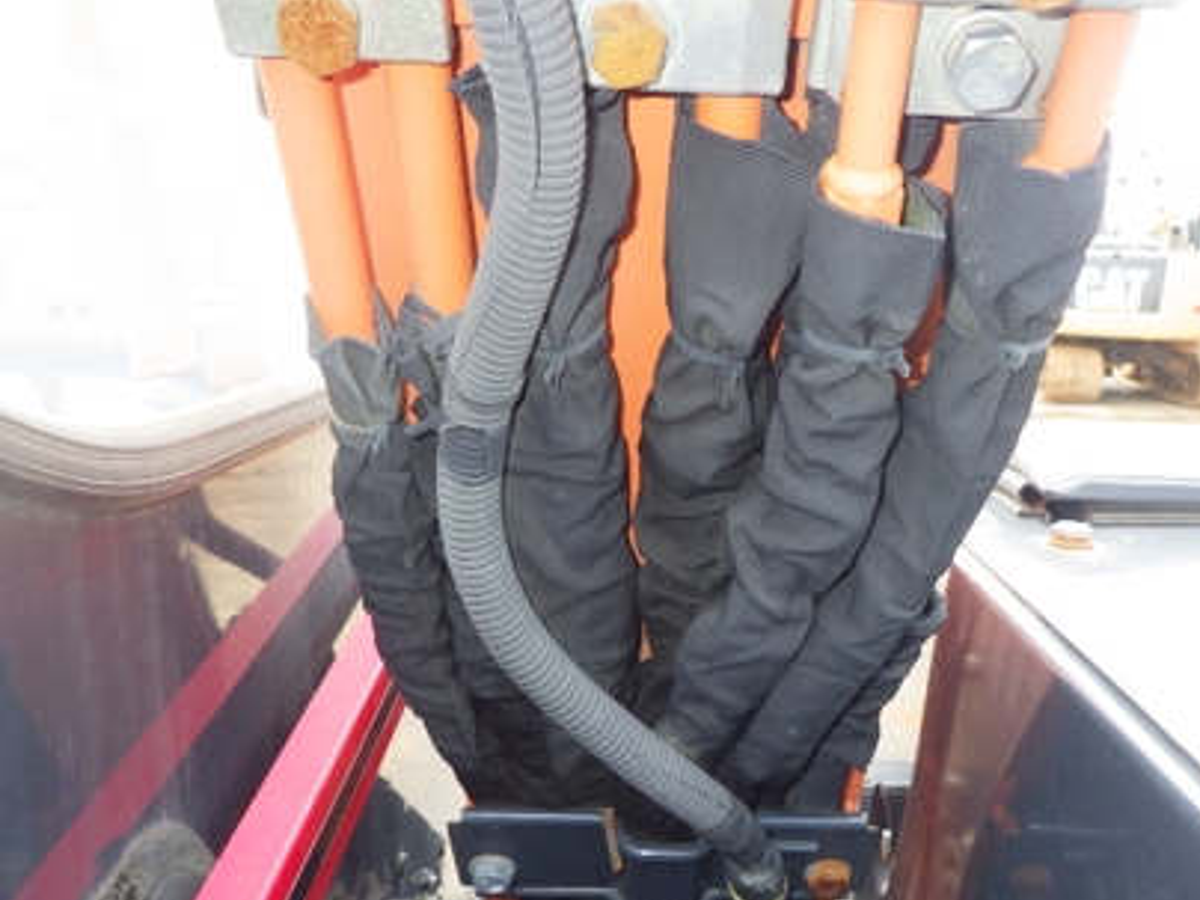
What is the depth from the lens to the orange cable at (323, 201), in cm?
56.4
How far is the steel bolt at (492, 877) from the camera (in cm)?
91.6
